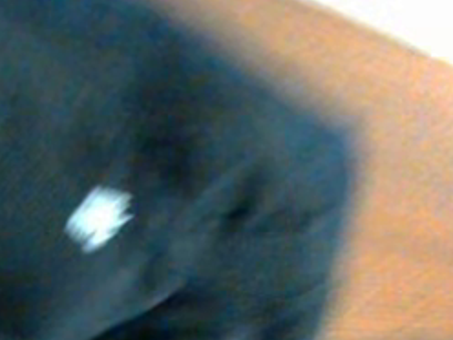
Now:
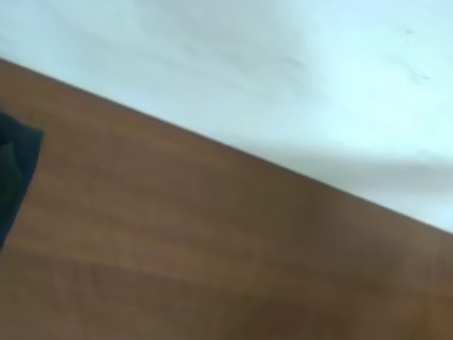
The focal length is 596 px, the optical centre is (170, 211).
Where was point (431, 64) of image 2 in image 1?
out of view
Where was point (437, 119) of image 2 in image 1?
out of view
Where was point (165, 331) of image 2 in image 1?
out of view
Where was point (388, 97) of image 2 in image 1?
out of view
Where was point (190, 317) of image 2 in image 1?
out of view
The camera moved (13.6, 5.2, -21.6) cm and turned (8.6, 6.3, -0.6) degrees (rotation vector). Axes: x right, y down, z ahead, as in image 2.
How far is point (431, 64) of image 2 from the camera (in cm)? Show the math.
Same point in image 1: out of view, so can't triangulate
Estimated depth ≈ 45.6 cm
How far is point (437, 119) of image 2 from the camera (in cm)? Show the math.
Same point in image 1: out of view, so can't triangulate
Estimated depth ≈ 54.0 cm
